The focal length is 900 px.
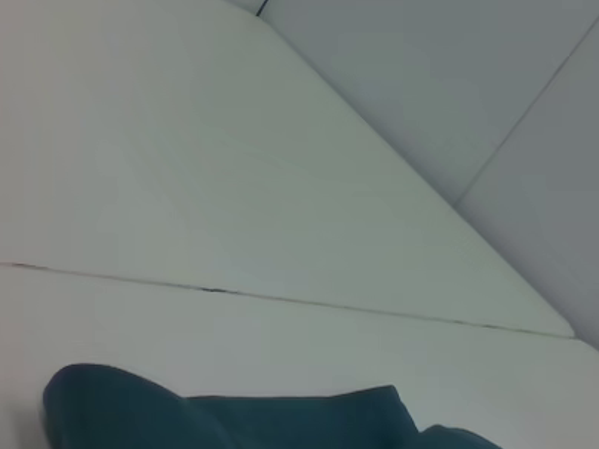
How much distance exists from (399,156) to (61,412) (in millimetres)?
730

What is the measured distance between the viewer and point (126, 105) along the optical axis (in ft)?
2.021

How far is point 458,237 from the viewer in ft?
2.778

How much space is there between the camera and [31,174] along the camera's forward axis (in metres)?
0.456

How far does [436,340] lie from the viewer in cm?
59.7

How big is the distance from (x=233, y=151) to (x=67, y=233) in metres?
0.255

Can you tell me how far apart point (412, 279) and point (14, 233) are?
34.4 cm

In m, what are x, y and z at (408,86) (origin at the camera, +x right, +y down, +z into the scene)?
(0.122, -0.154, 1.004)

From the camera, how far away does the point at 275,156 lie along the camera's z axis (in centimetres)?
72.0

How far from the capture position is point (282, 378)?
1.428 ft

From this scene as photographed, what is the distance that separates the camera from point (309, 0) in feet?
3.644

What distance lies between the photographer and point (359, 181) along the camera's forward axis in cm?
80.4

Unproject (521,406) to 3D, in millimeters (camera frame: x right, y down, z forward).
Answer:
(143, 118, 589)

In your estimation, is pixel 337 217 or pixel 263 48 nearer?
pixel 337 217

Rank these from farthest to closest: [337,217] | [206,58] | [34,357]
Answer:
[206,58] > [337,217] > [34,357]

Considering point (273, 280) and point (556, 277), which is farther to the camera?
point (556, 277)

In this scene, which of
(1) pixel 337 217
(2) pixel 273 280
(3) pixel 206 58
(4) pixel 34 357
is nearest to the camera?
(4) pixel 34 357

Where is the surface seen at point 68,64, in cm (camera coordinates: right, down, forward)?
(-15.7, -10.9, 61.6)

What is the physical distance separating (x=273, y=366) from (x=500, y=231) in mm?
519

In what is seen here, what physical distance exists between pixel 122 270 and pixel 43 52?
0.788 feet

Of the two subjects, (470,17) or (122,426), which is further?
(470,17)

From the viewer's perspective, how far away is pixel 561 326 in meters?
0.802

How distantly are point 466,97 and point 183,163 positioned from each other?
17.89 inches
